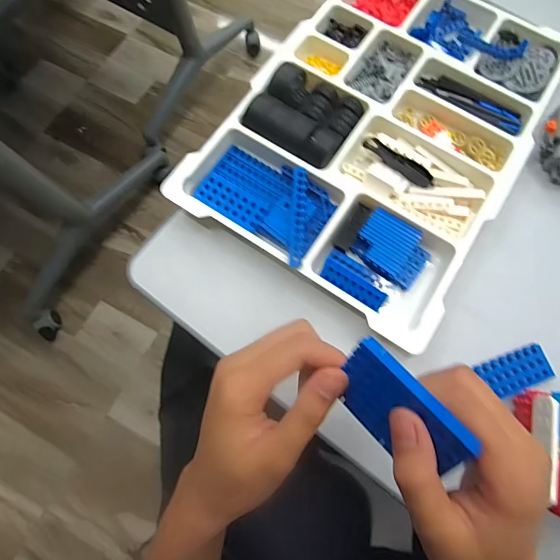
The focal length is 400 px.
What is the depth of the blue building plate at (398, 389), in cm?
20.3
